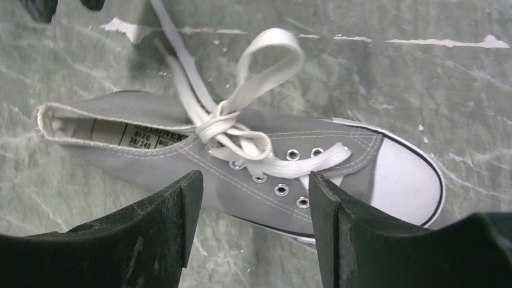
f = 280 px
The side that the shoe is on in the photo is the left.
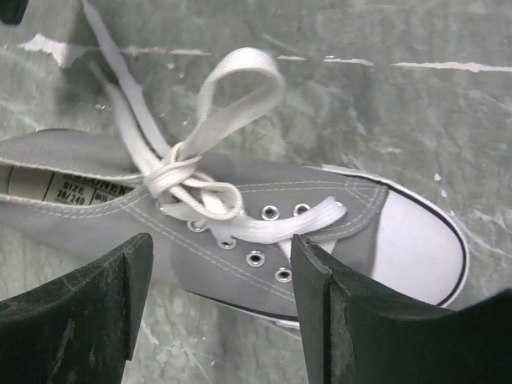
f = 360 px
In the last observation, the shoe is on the left.
